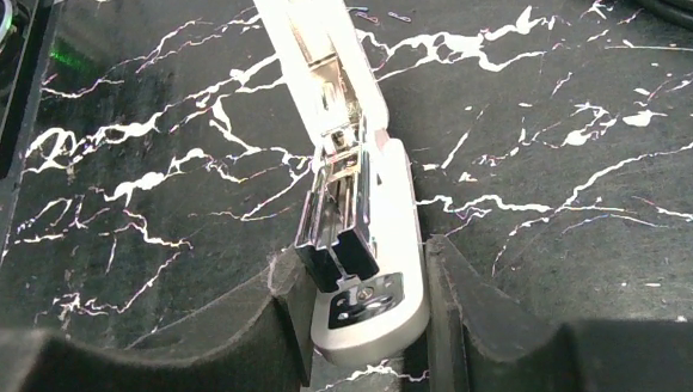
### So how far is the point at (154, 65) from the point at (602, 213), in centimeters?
23.8 centimeters

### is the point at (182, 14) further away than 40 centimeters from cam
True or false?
false

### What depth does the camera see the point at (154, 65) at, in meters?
0.289 meters

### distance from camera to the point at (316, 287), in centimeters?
13.3 centimeters

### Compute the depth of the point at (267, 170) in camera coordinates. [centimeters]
23.1 centimeters

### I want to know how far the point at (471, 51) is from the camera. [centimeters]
20.9 centimeters

